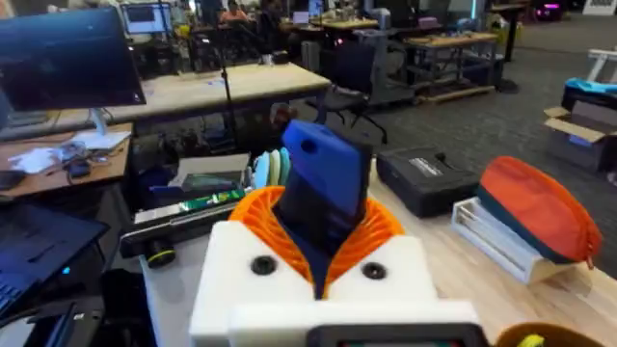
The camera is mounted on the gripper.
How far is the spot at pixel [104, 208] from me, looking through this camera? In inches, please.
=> 57.2 in
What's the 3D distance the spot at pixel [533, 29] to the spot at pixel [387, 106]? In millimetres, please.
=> 4307 mm
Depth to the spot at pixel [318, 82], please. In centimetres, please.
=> 244.8 cm
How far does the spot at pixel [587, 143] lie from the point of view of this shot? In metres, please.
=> 2.575 m
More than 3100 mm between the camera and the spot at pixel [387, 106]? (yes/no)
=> Yes
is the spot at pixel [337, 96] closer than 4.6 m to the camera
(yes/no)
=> Yes
